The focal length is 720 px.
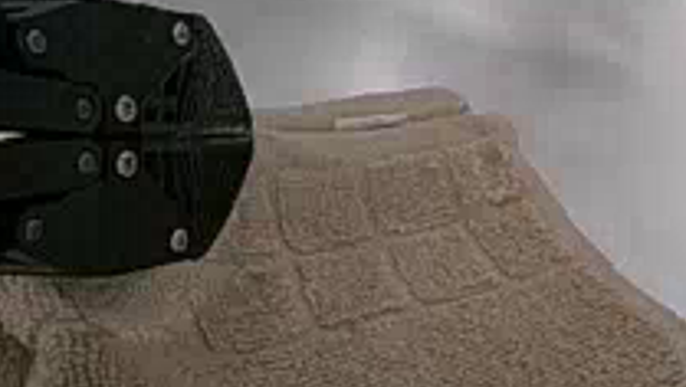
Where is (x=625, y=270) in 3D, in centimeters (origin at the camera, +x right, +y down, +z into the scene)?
(11.5, 3.2, 27.8)

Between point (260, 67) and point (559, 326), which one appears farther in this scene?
point (260, 67)

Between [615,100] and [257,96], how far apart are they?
0.203 meters

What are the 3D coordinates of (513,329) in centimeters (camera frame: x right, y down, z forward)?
(5.6, 4.4, 23.0)

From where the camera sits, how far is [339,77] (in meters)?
0.380

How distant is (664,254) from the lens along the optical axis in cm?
28.8

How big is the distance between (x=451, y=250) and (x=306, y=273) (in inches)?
2.01

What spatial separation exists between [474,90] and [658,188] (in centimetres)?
11.4

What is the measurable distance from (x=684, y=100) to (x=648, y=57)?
0.189 ft

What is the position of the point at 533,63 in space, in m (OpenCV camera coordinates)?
(0.116, -0.079, 0.422)

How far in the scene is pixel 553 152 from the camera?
0.344m

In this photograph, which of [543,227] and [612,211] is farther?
[612,211]

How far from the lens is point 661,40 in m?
0.476

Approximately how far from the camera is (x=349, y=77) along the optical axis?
0.382 m

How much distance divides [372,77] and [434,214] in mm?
139

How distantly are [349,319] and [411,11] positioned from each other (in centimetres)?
28.3

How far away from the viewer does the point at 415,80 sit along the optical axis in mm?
388

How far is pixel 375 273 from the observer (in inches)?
9.65

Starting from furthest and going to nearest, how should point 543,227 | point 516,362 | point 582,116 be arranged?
1. point 582,116
2. point 543,227
3. point 516,362

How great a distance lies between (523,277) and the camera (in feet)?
0.807

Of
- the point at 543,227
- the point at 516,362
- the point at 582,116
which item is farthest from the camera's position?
the point at 582,116

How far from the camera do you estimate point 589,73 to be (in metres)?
0.419
